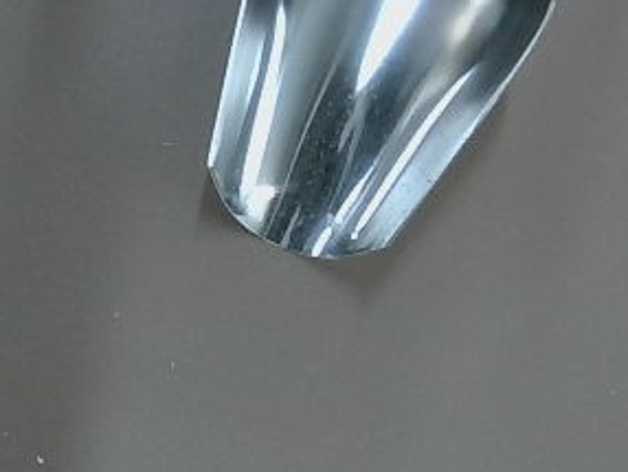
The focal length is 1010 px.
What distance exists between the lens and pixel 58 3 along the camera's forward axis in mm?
358

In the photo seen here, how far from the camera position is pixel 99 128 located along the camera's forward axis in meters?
0.355

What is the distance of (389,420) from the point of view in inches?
14.04

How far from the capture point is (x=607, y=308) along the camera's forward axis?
37.0 cm

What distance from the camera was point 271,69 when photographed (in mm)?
346

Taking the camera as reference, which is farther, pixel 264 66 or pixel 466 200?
pixel 466 200

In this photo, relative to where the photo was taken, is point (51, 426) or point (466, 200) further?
point (466, 200)

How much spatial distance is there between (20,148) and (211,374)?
10.4 cm

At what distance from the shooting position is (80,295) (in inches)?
13.71

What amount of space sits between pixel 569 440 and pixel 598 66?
13.3cm

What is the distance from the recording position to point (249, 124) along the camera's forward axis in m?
0.346

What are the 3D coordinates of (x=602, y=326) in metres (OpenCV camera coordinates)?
(0.101, 0.032, 0.369)

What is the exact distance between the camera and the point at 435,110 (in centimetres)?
35.3

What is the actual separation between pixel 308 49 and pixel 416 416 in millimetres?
131

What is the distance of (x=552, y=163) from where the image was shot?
1.224ft

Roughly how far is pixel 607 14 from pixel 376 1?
89mm

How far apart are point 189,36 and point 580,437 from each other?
197mm

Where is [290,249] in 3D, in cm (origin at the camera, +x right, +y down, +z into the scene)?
(-0.8, 0.5, 35.3)

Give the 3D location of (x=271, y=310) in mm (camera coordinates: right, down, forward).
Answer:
(-15, 26, 356)

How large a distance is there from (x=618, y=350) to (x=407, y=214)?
90mm
